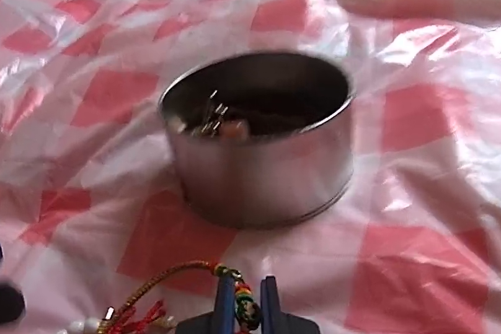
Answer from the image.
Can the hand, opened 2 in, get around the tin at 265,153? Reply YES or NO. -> NO
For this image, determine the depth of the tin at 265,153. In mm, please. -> It's about 154 mm away.
